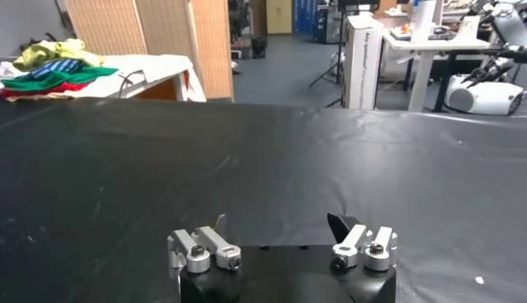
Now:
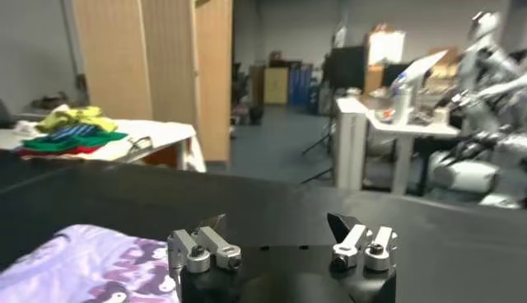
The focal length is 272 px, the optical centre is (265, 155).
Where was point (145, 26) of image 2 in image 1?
out of view
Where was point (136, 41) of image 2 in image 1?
out of view
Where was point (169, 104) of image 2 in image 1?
[162, 37]
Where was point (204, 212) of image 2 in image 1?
[203, 140]
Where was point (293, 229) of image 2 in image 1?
[302, 152]
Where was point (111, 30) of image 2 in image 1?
out of view
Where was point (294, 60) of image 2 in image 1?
out of view
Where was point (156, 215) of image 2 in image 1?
[149, 147]
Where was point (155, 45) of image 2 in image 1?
out of view
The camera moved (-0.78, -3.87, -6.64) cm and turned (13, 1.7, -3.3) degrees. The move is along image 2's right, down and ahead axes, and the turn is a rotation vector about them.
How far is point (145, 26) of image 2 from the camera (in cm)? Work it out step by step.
Match in image 1: out of view, so can't triangulate
Depth by eye: about 228.5 cm
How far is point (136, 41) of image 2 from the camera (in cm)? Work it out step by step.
Match in image 1: out of view, so can't triangulate
Depth by eye: about 230.7 cm
